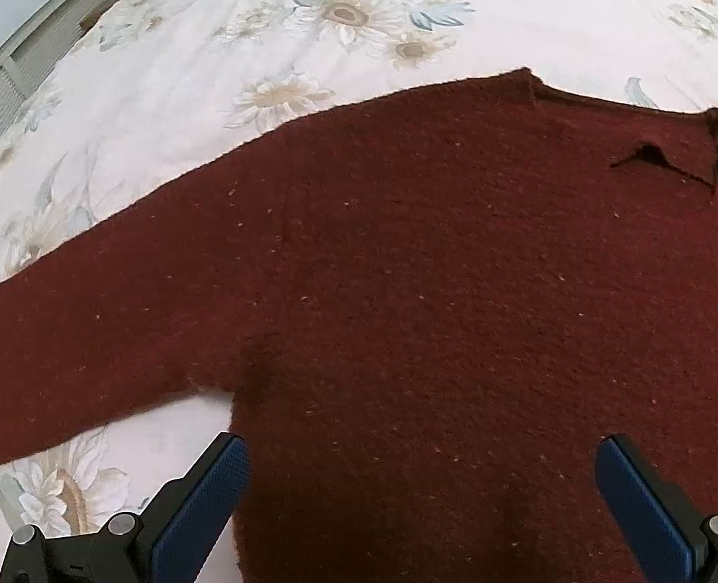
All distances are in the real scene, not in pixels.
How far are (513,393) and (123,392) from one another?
0.211m

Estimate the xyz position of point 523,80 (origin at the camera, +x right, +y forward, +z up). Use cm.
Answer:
(11.2, 25.0, 15.6)

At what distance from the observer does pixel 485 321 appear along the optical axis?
191mm

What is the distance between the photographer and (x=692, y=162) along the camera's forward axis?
8.28 inches

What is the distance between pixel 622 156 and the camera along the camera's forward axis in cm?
22.0

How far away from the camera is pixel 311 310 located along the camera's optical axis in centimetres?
20.6

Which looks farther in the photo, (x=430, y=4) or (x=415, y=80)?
(x=430, y=4)

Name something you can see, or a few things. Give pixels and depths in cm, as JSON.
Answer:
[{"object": "dark red knitted sweater", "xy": [485, 281], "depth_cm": 19.9}]

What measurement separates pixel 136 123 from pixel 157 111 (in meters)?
0.026

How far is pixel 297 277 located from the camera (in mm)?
216

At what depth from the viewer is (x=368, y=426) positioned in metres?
0.178

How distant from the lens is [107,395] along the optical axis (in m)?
0.206

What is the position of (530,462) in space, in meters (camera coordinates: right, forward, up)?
(0.075, 0.158, -0.076)

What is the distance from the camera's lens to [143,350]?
21.2 cm

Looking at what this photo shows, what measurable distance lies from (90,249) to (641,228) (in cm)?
37.5

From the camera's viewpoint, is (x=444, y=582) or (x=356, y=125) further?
(x=356, y=125)

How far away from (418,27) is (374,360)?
33.2 centimetres

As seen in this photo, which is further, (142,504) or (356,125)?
(356,125)
